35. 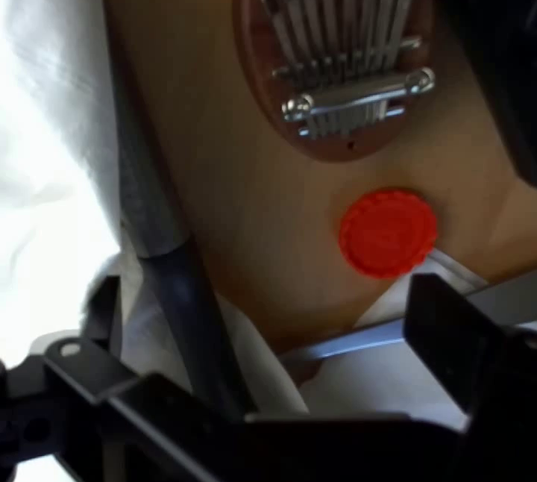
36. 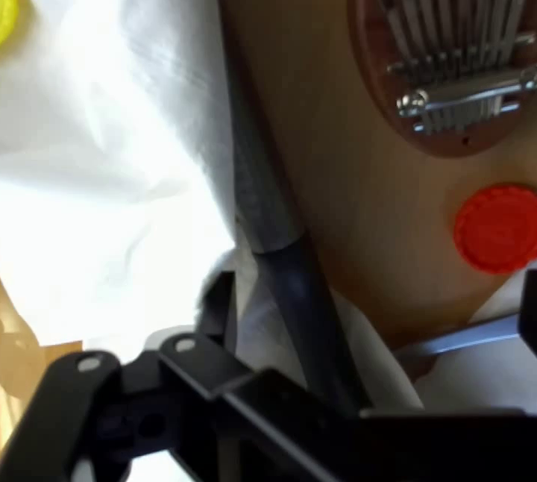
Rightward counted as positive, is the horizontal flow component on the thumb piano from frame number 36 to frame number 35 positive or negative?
Negative.
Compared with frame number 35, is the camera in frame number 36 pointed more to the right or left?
Left.
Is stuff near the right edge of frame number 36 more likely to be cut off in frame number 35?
No.
